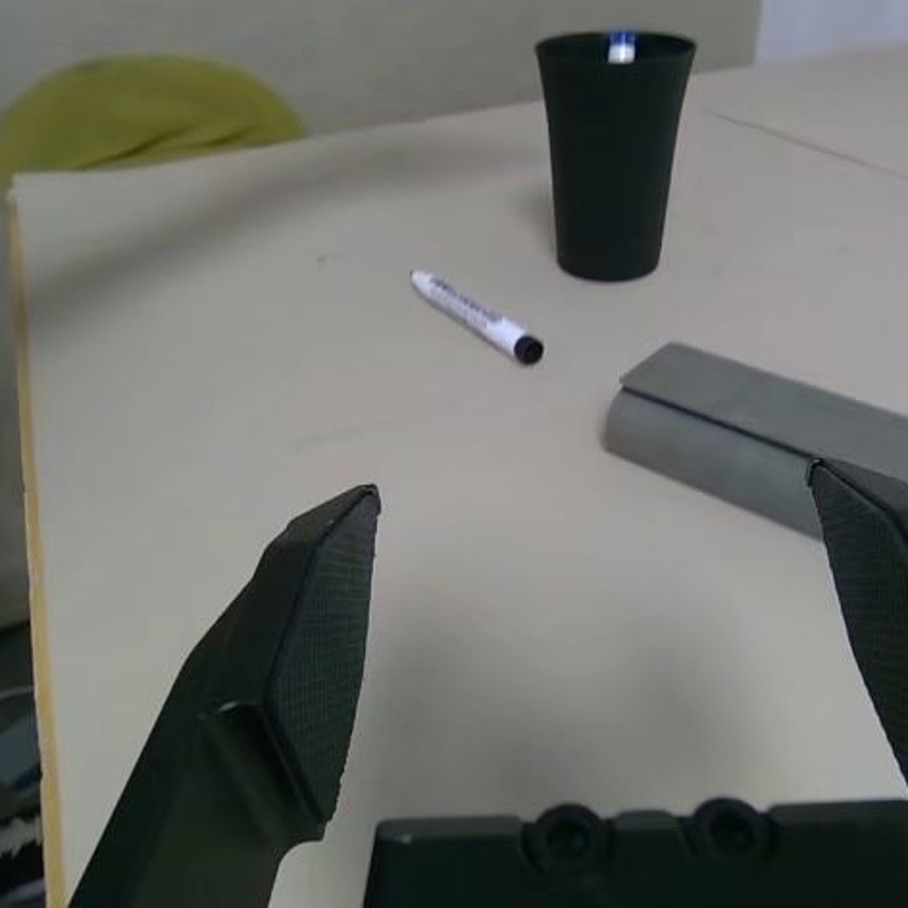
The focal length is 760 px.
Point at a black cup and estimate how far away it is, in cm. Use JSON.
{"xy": [614, 114], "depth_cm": 37.7}
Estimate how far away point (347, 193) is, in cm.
56.9
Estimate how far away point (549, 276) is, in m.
0.45
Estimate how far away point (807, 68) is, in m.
0.87
